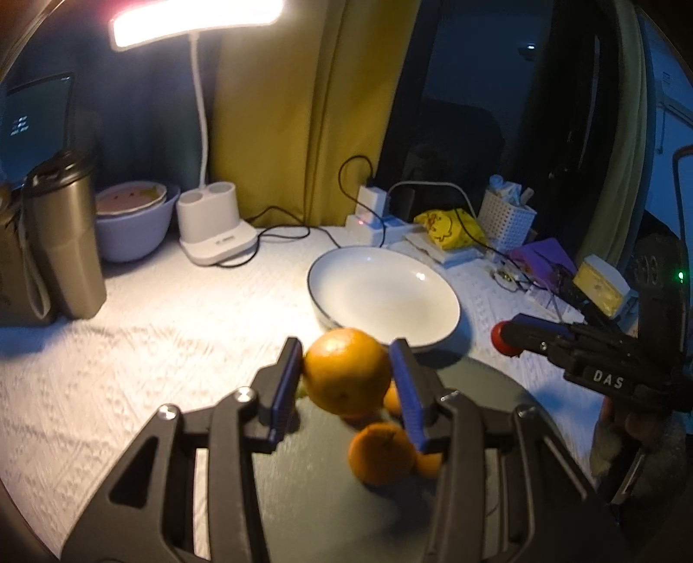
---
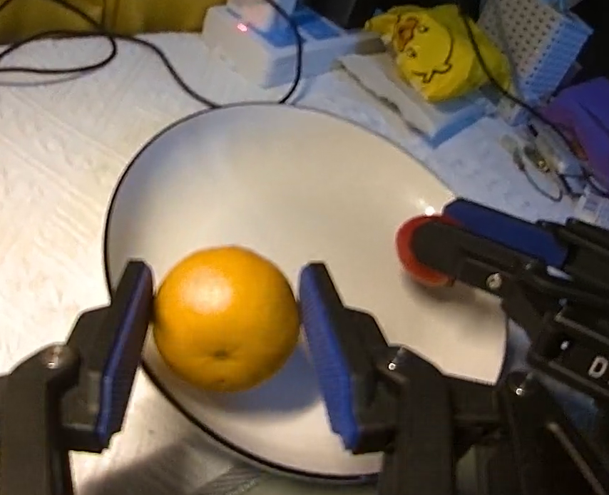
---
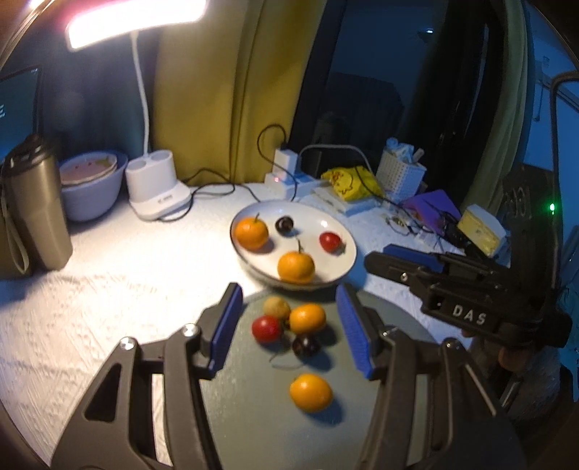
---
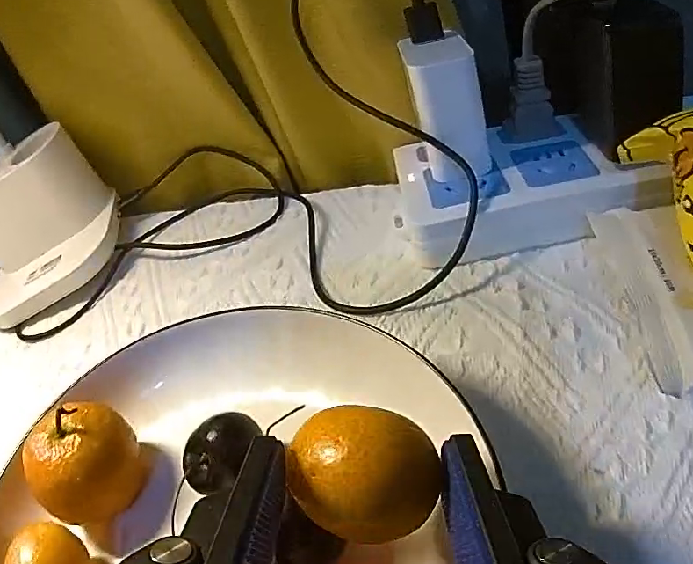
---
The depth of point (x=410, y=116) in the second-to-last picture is sixty-eight centimetres.
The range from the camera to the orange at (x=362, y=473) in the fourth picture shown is eleven centimetres.
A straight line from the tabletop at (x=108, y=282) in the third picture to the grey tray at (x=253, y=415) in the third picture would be twenty-one centimetres long.
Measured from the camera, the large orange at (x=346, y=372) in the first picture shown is ten centimetres away.
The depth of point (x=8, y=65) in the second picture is twenty centimetres.
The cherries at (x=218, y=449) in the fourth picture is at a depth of fifteen centimetres.
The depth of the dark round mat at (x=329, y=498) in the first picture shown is thirteen centimetres.
